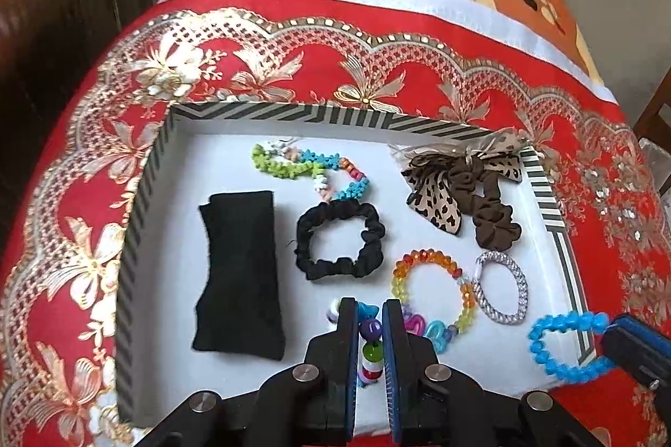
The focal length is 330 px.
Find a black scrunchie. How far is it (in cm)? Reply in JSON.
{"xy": [370, 256], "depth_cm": 22.1}
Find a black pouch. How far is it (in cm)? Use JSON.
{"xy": [238, 312], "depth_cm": 16.5}
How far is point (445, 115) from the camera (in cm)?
33.0
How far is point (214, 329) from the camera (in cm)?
16.0
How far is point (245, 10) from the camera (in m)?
0.283
